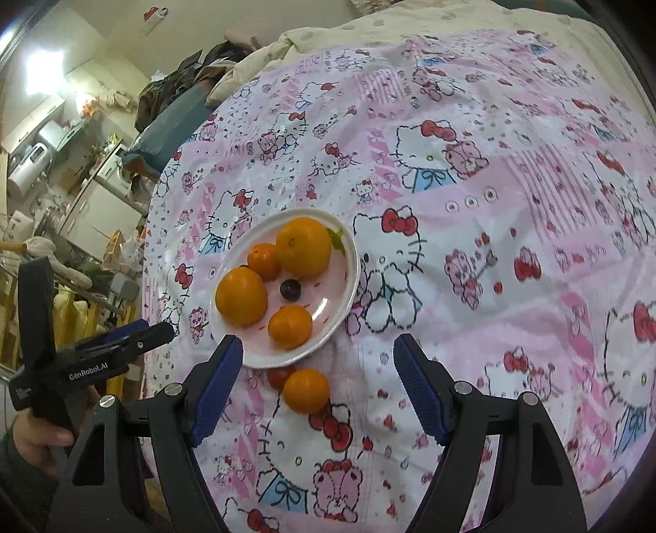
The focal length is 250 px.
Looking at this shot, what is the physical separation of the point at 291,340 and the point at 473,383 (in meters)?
0.165

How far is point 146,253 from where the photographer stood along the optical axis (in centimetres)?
45.2

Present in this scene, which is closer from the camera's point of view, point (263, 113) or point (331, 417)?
point (331, 417)

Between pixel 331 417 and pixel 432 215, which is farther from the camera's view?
pixel 432 215

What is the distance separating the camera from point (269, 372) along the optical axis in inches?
9.10

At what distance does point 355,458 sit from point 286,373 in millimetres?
102

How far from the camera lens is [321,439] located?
0.194m

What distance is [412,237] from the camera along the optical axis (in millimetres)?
232

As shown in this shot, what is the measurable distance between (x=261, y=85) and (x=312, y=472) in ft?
2.716

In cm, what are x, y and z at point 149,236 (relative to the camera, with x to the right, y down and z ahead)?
(-36.4, -7.9, 45.8)

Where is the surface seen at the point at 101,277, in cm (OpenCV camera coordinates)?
(-188.6, 3.6, 160.6)

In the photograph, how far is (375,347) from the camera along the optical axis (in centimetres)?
20.8

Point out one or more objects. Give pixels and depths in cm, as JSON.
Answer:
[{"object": "loose tangerine", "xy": [306, 390], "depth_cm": 19.5}, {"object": "green leaf", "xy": [336, 240], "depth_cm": 27.9}]

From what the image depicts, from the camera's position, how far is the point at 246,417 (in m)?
0.237

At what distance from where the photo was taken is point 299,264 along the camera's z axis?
0.844 feet

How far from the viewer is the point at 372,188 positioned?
0.289 meters

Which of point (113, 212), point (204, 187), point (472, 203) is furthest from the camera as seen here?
point (113, 212)

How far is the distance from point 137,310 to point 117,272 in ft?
1.802
